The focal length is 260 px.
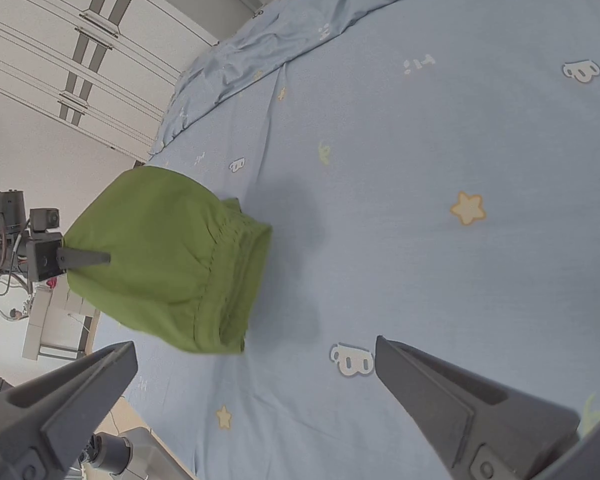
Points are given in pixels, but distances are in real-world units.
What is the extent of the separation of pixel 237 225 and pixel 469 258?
266 mm

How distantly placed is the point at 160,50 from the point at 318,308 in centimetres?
147.8

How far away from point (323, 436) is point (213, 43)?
4.852 feet

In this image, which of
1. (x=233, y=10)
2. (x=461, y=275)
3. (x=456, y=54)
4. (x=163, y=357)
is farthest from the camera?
(x=233, y=10)

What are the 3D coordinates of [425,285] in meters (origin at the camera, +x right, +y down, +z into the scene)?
(0.130, 0.047, 0.260)

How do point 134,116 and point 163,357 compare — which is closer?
point 163,357

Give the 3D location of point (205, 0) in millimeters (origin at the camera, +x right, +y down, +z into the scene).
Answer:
(-432, -1235, 946)

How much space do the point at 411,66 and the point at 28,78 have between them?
7.720ft

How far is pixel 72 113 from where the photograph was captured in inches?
55.51

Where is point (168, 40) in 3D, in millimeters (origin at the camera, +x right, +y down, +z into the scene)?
(-623, -1010, 969)

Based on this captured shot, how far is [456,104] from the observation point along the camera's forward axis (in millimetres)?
285

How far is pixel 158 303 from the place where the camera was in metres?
0.273

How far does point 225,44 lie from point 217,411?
1141 millimetres

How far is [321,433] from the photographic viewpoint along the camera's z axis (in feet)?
0.864

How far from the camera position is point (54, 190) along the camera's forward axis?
179.9 cm

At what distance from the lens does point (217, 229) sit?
0.328 metres

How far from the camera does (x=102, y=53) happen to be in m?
0.966

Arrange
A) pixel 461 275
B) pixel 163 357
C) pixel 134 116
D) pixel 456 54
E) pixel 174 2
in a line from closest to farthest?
pixel 461 275 → pixel 456 54 → pixel 163 357 → pixel 174 2 → pixel 134 116

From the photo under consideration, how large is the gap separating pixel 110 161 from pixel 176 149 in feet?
6.297

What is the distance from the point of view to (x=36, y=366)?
1.823 meters

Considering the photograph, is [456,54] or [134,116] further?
[134,116]

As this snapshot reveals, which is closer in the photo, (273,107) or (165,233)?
(165,233)

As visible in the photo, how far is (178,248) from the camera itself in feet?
1.023
